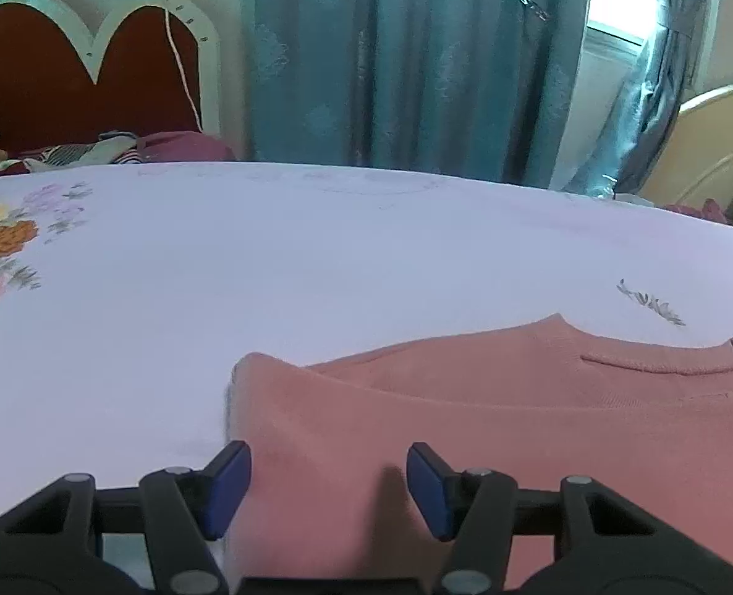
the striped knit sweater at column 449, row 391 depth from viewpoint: not in the image
further back: the point at column 645, row 364 or the point at column 258, row 151: the point at column 258, row 151
red heart-shaped headboard (x, y): column 77, row 72
the flowered white bedsheet at column 157, row 307 z-depth: 24 cm
